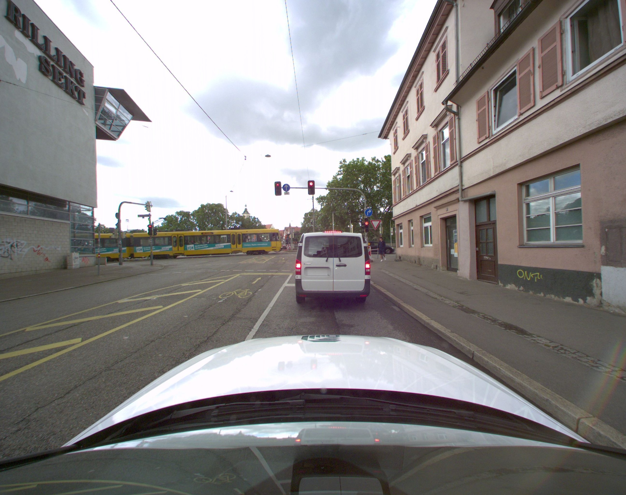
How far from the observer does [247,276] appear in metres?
11.1

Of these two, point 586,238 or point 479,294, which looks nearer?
point 586,238

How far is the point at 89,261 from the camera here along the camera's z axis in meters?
18.7

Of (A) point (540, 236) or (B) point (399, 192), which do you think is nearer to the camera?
(A) point (540, 236)

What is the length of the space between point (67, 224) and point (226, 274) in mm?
14390

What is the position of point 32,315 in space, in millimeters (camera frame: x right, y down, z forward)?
(-6715, 1622, 5528)

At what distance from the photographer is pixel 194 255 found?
30.5 m

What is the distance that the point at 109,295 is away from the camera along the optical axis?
747 cm

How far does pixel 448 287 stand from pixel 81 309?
34.2 feet

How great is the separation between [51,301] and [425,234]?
16123 mm

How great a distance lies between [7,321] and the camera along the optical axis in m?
5.09

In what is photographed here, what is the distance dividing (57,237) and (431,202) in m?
23.9

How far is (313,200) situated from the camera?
46.1 metres

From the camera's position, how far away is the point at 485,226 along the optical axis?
8.49 meters

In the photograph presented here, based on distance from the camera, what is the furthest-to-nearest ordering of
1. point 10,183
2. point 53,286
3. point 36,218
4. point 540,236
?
point 36,218, point 10,183, point 53,286, point 540,236

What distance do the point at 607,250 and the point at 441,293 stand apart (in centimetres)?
340

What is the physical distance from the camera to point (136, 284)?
384 inches

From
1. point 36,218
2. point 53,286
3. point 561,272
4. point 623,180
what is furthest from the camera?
point 36,218

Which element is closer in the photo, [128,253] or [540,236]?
[540,236]

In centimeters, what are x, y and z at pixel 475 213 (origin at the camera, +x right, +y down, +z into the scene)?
(606, -122, 900)

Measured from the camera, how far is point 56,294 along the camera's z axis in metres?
8.56

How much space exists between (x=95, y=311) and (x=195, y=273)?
23.4 feet

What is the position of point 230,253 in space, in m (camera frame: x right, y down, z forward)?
(-11.85, 1.01, 31.74)
